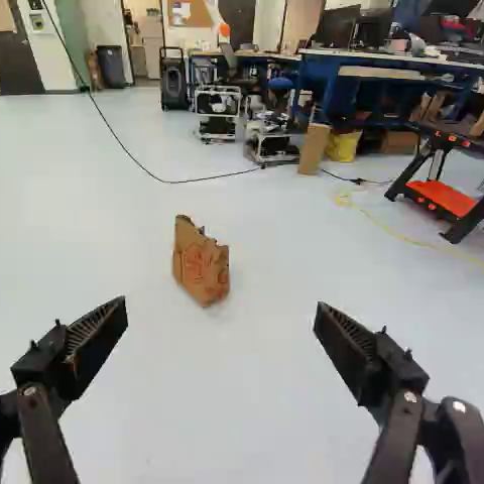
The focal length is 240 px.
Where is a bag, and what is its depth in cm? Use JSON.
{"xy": [202, 263], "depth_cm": 114.7}
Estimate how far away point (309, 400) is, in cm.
87.9
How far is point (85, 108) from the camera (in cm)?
444.0
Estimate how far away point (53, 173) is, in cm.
231.0
